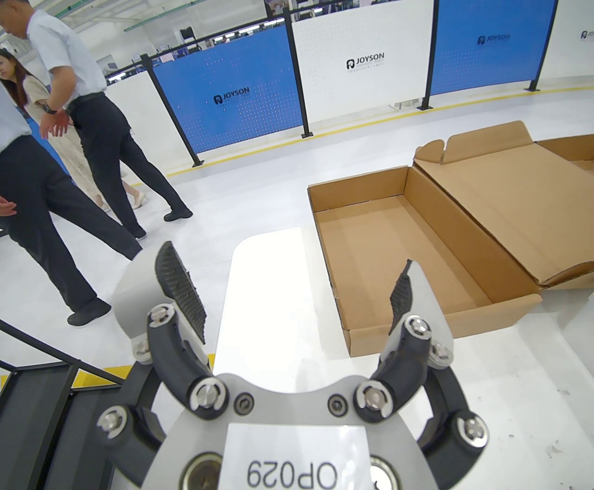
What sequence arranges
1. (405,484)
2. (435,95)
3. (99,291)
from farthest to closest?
1. (435,95)
2. (99,291)
3. (405,484)

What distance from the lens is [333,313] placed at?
32.7 cm

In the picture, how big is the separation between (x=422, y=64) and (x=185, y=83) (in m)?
2.52

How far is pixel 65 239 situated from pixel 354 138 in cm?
318.7

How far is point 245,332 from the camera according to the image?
0.33 meters

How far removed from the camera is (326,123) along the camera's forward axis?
265.4 cm

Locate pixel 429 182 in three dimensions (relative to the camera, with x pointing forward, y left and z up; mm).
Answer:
(387, -251, 119)

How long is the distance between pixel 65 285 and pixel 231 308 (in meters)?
1.41

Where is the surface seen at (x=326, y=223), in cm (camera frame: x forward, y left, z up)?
(46.1, -7.9, 5.4)

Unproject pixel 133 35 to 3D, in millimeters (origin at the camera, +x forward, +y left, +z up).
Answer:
(2799, 2142, 2970)

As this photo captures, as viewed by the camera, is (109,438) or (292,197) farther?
(292,197)

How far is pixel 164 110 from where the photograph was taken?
231.3 centimetres

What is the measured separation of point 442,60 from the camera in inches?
87.46

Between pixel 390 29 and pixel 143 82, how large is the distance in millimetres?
2514

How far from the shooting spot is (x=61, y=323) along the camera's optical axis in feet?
4.55

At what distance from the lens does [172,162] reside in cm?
270.9

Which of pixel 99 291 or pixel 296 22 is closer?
pixel 99 291

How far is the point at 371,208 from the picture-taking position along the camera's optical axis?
0.46 m

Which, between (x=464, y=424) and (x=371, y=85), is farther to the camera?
(x=371, y=85)

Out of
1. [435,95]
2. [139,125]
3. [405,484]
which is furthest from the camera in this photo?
[435,95]

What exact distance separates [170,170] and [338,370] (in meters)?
3.09

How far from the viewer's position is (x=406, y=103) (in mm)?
2583

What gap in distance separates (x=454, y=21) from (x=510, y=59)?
0.84m
